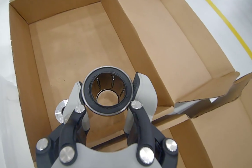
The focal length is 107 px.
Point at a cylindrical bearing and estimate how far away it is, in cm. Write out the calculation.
Position in the image: (87, 93)
Endpoints: (94, 113), (120, 69)
Size in pixels = √((120 - 94)² + (113 - 69)²) = 51 px
Actual size ≈ 5.2 cm
Distance from the camera = focal length · actual size / size in pixels = 107 · 5.2 / 51 = 10.9 cm
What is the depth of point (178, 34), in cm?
27.1
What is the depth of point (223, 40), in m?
1.015
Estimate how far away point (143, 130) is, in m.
0.070
